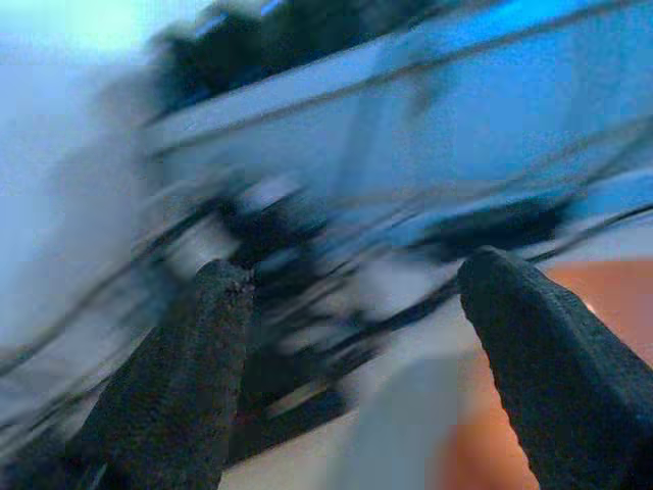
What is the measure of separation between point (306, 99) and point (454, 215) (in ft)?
0.671

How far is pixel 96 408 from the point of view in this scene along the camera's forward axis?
63mm

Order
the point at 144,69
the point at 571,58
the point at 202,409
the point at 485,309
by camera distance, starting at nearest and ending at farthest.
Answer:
the point at 202,409, the point at 485,309, the point at 571,58, the point at 144,69

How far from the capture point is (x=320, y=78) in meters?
0.432

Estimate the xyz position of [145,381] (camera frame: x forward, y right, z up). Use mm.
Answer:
(64, -29, -21)

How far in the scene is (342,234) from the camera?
1.523 feet

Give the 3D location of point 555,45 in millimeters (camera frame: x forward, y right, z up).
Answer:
(361, 199, 178)

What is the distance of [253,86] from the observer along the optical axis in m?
0.468

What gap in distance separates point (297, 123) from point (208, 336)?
432mm

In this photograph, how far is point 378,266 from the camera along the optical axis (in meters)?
0.429

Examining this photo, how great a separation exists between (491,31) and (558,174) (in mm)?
149

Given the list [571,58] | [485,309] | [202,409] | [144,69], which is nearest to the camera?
[202,409]

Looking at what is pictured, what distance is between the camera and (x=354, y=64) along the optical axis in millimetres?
415

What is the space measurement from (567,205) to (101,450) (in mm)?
422

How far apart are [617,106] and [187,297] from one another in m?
0.420

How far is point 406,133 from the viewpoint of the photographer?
0.432 metres

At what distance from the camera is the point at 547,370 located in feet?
0.232

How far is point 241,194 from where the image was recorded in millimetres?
430

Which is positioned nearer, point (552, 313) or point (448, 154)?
point (552, 313)

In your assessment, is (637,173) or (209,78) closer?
(637,173)

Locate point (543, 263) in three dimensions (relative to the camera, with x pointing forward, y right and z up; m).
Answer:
(0.345, 0.179, -0.015)

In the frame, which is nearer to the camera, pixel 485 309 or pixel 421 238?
pixel 485 309

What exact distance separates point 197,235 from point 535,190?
34.0 cm
